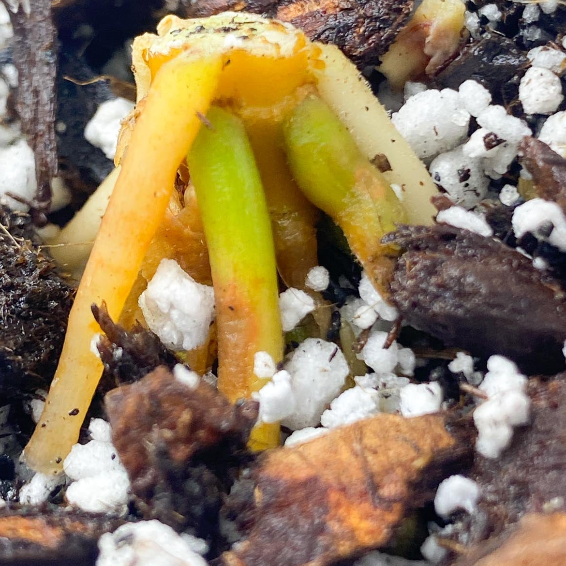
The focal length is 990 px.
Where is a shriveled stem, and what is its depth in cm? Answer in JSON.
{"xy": [238, 256], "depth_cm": 6.8}
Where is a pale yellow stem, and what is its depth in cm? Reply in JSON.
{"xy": [123, 242], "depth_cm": 6.9}
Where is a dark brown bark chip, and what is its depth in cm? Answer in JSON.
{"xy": [32, 72], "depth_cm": 8.9}
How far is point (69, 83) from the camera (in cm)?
9.0
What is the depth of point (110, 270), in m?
0.069
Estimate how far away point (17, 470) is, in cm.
7.4
